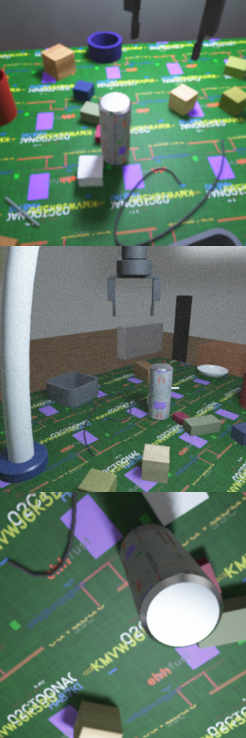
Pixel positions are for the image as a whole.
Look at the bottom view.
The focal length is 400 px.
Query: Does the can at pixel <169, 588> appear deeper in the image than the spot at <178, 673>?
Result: no
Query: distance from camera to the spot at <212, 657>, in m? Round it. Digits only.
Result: 0.44
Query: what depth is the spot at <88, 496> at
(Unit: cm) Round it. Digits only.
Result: 35
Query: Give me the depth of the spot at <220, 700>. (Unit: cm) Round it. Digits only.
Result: 47
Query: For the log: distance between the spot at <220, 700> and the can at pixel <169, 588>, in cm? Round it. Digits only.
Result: 26
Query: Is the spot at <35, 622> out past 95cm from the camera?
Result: no
